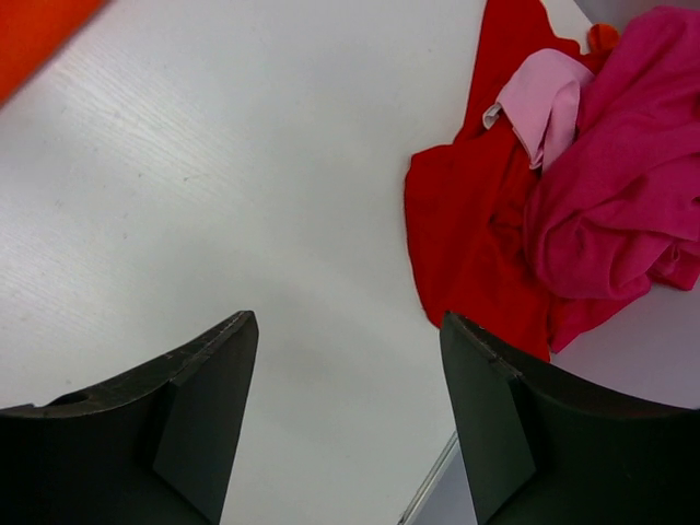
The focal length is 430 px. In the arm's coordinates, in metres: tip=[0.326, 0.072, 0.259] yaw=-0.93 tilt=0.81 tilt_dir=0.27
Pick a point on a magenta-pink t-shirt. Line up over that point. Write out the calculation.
Magenta-pink t-shirt: at (623, 197)
Going straight down, the gripper lands at: (251, 254)
Gap right in the picture ≈ 0.299 m
Gap up in the picture ≈ 0.046 m
Picture right, in the arm's axes = (cos(yaw), sin(yaw)) = (cos(-0.93), sin(-0.93)) = (0.598, -0.802)
Picture up, in the arm's axes = (-sin(yaw), cos(yaw)) = (0.802, 0.598)
Move = gap right × picture right + gap up × picture up = 0.299 × (0.598, -0.802) + 0.046 × (0.802, 0.598) = (0.216, -0.212) m
Goal = tip + move = (0.326, 0.072) + (0.216, -0.212) = (0.542, -0.140) m
Length of the move = √(0.216² + (-0.212)²) = 0.303 m
Already lined up (within 0.02 m)? 0.303 ≥ 0.02, so no
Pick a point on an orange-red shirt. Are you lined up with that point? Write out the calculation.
Orange-red shirt: at (33, 27)
Going straight down, the gripper lands at: (251, 254)
Gap right in the picture ≈ -0.154 m
Gap up in the picture ≈ 0.175 m
Picture right, in the arm's axes = (cos(yaw), sin(yaw)) = (cos(-0.93), sin(-0.93)) = (0.598, -0.802)
Picture up, in the arm's axes = (-sin(yaw), cos(yaw)) = (0.802, 0.598)
Move = gap right × picture right + gap up × picture up = -0.154 × (0.598, -0.802) + 0.175 × (0.802, 0.598) = (0.048, 0.228) m
Goal = tip + move = (0.326, 0.072) + (0.048, 0.228) = (0.374, 0.300) m
Length of the move = √(0.048² + 0.228²) = 0.233 m
Lined up (within 0.02 m)? 0.233 ≥ 0.02, so no
